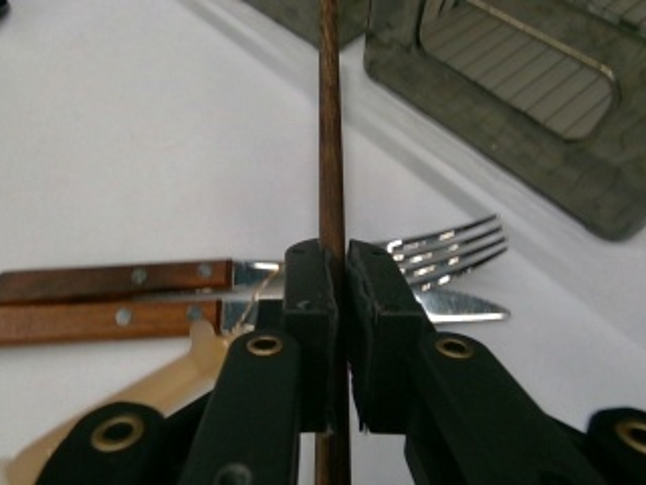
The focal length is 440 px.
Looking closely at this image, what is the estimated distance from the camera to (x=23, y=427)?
0.148m

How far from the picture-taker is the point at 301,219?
0.630 feet

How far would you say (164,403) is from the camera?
14.2cm

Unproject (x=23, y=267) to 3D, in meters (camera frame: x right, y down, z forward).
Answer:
(-0.130, 0.011, 0.181)

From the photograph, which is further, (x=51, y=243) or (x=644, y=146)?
(x=51, y=243)

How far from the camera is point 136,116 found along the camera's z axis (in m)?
0.228

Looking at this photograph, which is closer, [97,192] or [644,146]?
[644,146]

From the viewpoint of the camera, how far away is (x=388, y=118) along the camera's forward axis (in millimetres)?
223

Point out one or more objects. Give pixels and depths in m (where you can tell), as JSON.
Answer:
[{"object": "wooden-handled steel fork", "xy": [166, 275], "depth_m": 0.170}, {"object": "wooden-handled steel knife", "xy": [114, 322], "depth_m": 0.159}, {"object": "thin brown wooden chopstick", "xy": [330, 122]}]

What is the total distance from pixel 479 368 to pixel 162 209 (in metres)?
0.166

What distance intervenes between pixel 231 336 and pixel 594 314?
136 millimetres

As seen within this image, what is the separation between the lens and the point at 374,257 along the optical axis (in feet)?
0.298

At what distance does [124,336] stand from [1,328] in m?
0.046

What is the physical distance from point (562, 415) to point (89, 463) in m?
0.155

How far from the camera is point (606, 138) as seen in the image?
0.161m

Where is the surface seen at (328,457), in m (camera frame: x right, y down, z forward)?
(0.001, 0.040, 0.081)

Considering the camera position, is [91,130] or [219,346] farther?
[91,130]

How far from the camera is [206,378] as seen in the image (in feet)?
0.481
